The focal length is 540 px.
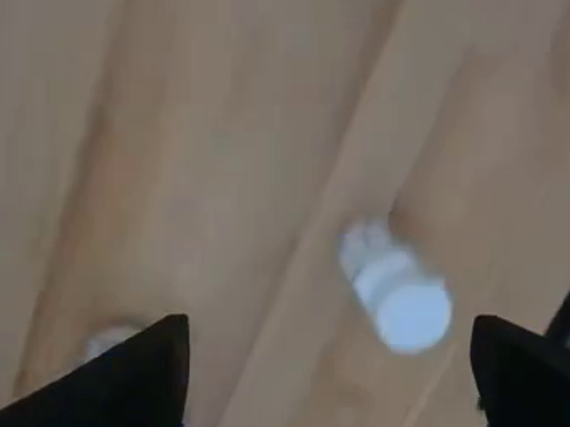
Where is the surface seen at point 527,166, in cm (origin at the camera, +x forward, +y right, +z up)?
(34.4, 15.5, 2.9)

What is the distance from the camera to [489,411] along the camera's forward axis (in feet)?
0.310

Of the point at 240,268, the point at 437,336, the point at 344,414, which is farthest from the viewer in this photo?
the point at 344,414

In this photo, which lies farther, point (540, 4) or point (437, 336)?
point (540, 4)

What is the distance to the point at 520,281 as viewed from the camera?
0.369 meters

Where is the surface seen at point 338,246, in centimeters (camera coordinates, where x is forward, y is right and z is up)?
(34.1, 3.4, -2.1)

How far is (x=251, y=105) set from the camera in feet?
1.013

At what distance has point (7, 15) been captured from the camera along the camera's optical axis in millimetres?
279

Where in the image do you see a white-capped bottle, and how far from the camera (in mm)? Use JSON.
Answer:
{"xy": [394, 298], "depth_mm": 266}

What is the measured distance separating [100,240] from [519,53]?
27.1 centimetres

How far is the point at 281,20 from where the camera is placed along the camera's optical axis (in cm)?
29.8

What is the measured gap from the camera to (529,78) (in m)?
0.326

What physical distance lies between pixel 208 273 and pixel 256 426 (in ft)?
0.406

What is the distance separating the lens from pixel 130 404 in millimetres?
73

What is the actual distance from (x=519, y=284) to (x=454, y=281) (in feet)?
0.161

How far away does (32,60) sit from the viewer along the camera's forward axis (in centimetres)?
28.7

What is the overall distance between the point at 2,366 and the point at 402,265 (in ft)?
0.843
